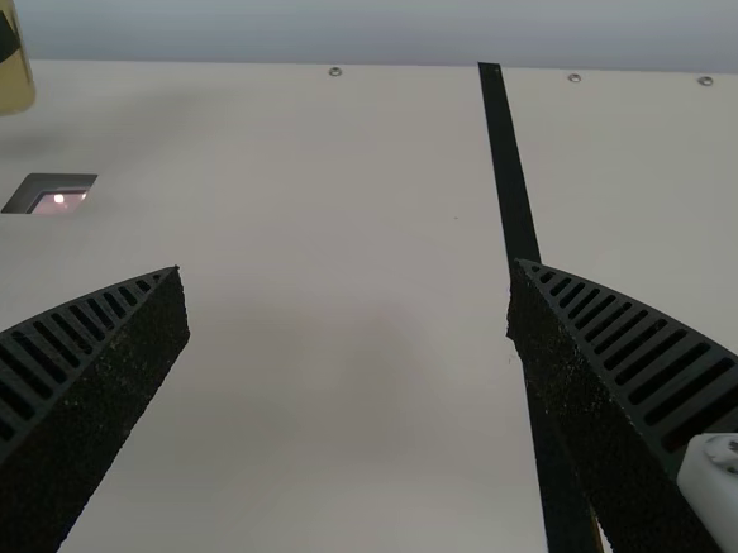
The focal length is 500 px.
Is it the spot at pixel x=598, y=52 or the spot at pixel x=177, y=179 that's farther from the camera?
Answer:
The spot at pixel x=598, y=52
For my depth test, please say which of the spot at pixel x=367, y=379 and the spot at pixel x=338, y=513 is the farther object.
Answer:
The spot at pixel x=367, y=379
which one is more distant the spot at pixel x=329, y=239 or the spot at pixel x=514, y=52
Answer:
The spot at pixel x=514, y=52
Report the depth value at the spot at pixel x=72, y=222. Round it.
Answer:
38 cm
